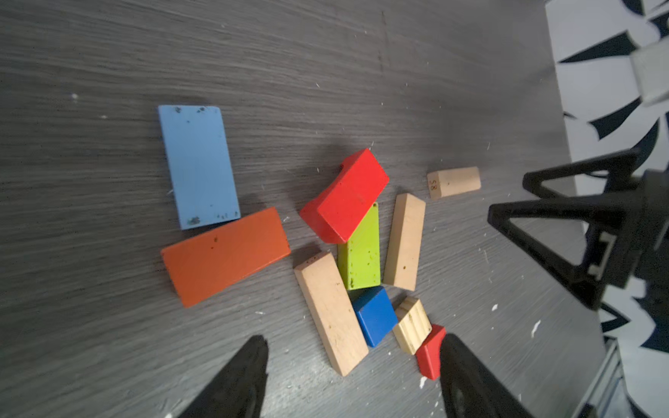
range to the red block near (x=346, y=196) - 16.9 cm
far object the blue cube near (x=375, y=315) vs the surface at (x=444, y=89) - the surface at (x=444, y=89)
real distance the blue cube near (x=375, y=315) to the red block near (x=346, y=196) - 8.8 cm
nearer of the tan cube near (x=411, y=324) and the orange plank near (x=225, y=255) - the orange plank
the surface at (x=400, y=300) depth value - 22.4 cm
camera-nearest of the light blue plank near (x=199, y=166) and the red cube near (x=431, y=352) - the light blue plank
